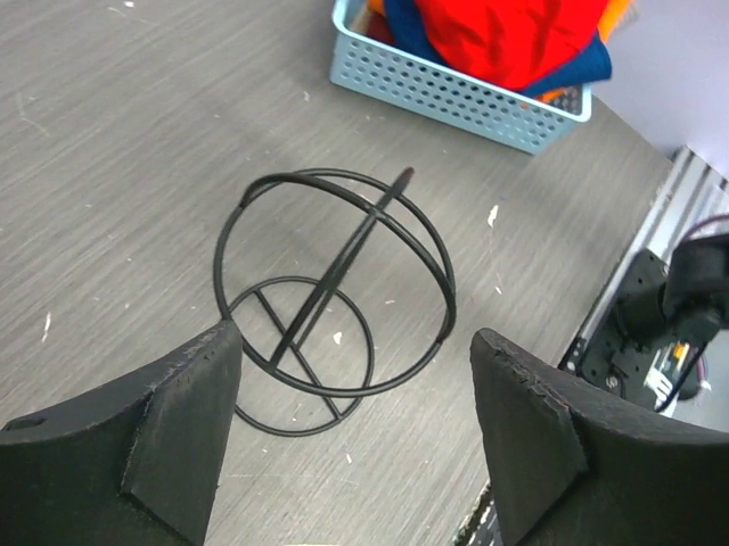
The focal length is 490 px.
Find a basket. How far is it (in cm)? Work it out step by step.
Location: (383, 73)
Edges: (338, 37), (572, 127)
Span in the image = sqrt((572 - 338)**2 + (127 - 37)**2) = 251 px
Actual span ~ 27.3 cm
Distance = focal length * actual span / span in the image = 490 * 27.3 / 251 = 53.3 cm
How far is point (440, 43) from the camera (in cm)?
49.7
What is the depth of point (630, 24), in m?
0.62
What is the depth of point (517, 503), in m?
0.10
